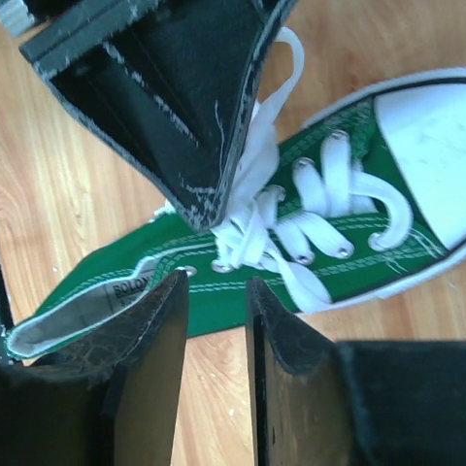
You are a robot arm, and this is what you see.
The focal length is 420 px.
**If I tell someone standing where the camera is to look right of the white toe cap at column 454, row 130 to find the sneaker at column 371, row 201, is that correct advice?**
No

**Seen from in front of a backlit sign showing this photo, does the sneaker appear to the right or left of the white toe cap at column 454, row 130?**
Left

